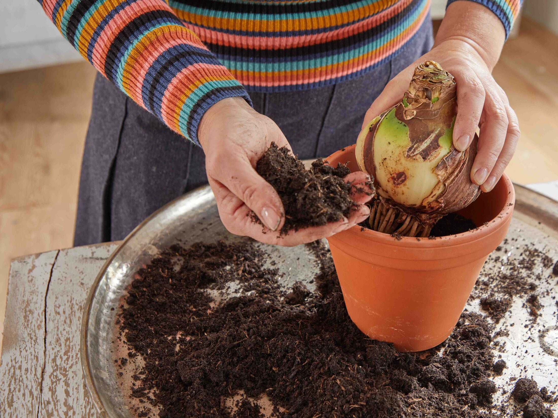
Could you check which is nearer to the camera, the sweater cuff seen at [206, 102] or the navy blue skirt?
The sweater cuff sits closer.
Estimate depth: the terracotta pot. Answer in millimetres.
665mm, roughly.
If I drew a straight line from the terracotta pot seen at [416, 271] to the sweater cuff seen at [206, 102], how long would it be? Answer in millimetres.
Straight line: 249mm.
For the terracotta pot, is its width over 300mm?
nope
